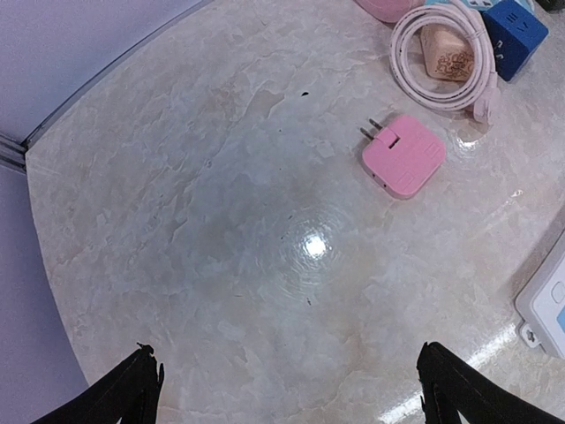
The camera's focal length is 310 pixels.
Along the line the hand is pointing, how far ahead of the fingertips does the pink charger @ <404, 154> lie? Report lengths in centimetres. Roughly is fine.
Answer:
The pink charger @ <404, 154> is 18 centimetres ahead.
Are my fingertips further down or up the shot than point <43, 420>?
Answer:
In the shot, the fingertips appear further up.
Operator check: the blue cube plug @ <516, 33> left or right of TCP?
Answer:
Right!
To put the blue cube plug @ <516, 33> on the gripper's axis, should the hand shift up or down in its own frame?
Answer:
Shift up.
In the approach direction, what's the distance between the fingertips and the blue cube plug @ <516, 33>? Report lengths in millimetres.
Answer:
Roughly 193 millimetres.
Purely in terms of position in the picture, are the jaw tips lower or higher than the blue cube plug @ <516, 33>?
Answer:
In the picture, the jaw tips appear lower than the blue cube plug @ <516, 33>.
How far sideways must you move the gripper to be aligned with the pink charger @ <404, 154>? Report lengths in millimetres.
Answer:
Approximately 100 millimetres right.
